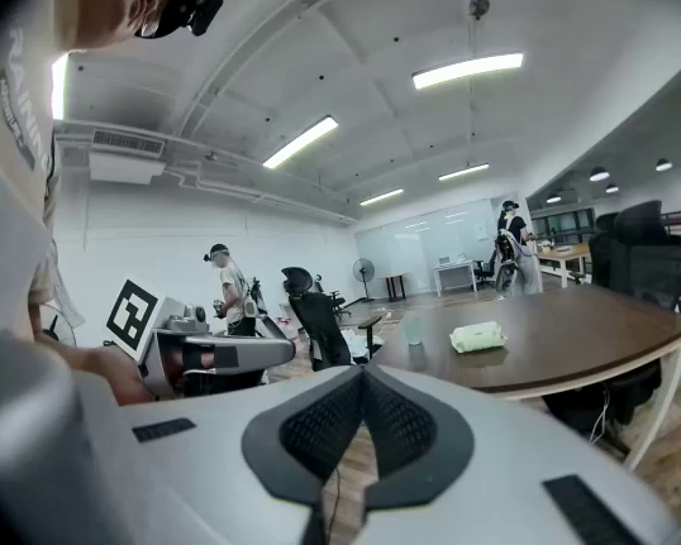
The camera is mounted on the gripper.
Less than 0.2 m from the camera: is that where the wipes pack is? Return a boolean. False
